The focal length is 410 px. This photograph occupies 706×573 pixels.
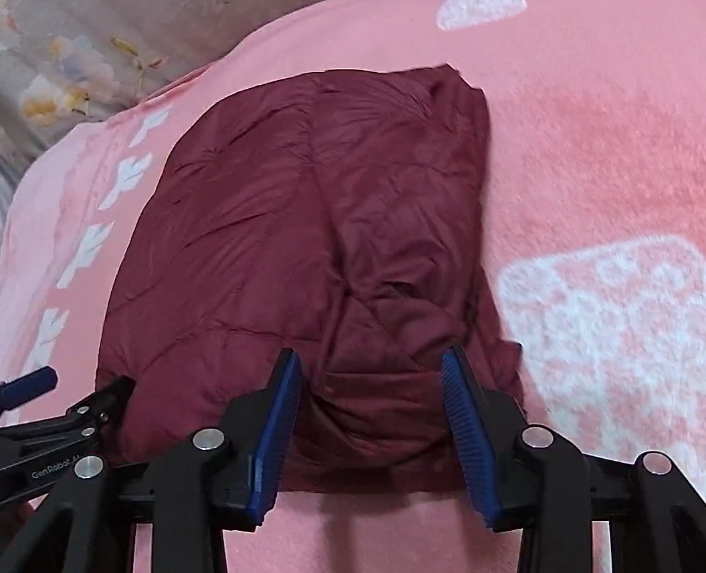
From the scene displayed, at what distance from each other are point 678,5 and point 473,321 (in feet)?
1.325

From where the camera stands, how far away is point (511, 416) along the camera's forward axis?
0.281 feet

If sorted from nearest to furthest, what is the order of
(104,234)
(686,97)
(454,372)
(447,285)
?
(454,372) < (447,285) < (686,97) < (104,234)

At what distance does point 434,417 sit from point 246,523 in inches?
3.20

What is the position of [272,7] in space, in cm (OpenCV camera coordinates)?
(-14.3, -47.1, 57.9)

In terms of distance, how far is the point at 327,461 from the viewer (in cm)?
13.9

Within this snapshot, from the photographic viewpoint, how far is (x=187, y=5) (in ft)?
1.767

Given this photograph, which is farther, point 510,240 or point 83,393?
point 83,393

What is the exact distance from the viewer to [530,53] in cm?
28.8

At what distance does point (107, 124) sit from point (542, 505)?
3.102 ft

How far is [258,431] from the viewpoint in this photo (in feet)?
0.281

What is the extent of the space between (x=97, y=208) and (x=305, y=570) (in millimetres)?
637

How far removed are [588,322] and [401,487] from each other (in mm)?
104

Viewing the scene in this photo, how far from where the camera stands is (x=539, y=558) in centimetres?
4.8

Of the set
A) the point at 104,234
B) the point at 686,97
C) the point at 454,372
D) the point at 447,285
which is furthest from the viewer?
the point at 104,234

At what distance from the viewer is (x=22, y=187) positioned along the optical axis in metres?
0.676

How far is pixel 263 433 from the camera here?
8.6cm

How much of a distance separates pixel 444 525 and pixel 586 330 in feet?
0.324

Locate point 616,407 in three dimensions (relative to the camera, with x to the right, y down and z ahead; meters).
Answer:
(0.101, 0.049, 0.132)

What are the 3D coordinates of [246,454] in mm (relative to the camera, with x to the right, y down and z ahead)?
(-22, 35, 79)

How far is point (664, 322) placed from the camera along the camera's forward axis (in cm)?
13.7

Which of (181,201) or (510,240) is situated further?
(181,201)

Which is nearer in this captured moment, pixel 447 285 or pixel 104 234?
pixel 447 285
